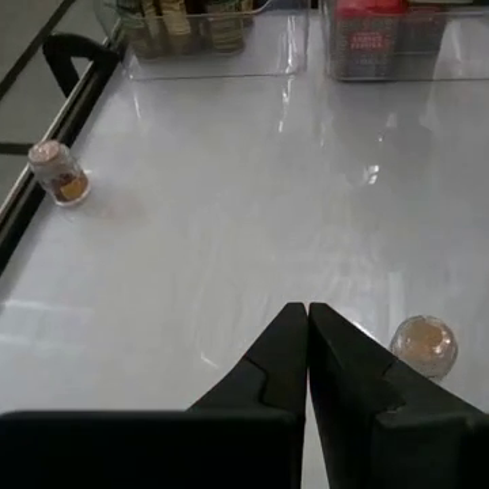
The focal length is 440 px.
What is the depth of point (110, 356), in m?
0.347
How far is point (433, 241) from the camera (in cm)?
37.7
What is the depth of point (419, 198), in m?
0.404
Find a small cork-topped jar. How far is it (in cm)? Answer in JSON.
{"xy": [424, 347], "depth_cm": 26.6}
